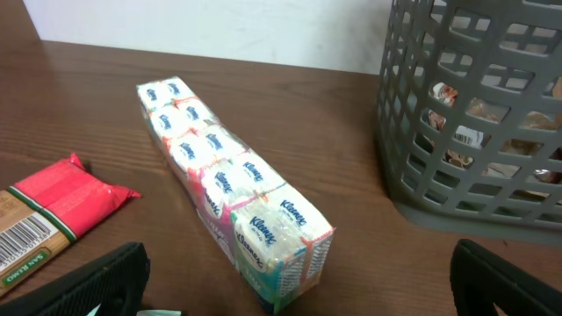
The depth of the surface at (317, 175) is 33 centimeters.
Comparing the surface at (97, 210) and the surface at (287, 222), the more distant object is the surface at (97, 210).
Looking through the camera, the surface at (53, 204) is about 24 centimeters away.
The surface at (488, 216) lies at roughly 25 centimeters from the camera.
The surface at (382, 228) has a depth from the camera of 28 centimeters.
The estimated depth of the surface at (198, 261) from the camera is 24 centimeters.
